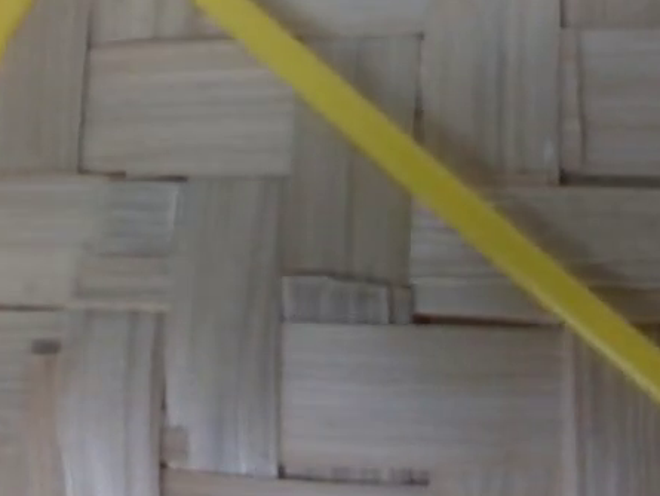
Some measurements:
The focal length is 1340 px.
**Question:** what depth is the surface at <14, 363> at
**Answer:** It's about 14.5 cm away.

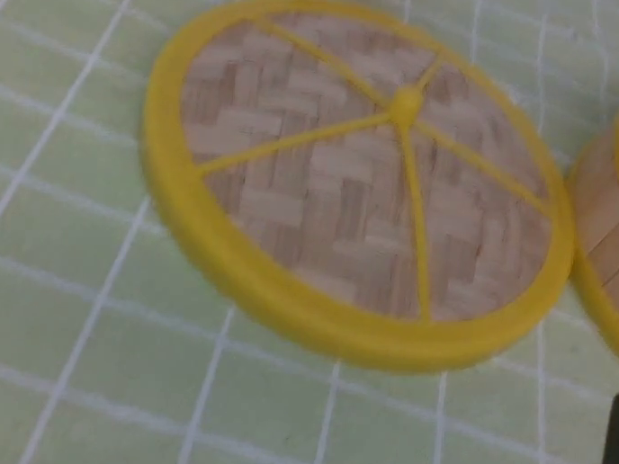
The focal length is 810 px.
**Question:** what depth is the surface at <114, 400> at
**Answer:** It's about 28.4 cm away.

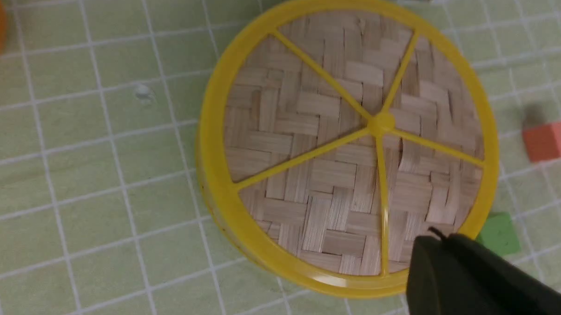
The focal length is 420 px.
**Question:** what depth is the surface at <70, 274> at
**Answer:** It's about 30.3 cm away.

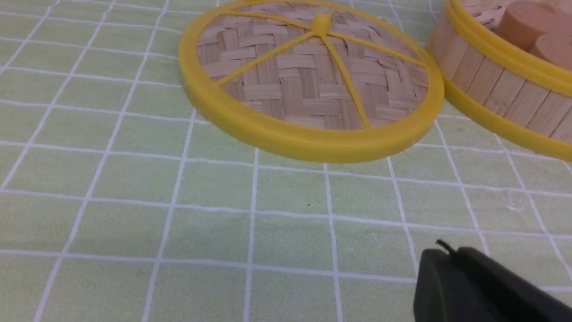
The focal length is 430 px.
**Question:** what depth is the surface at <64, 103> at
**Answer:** It's about 30.3 cm away.

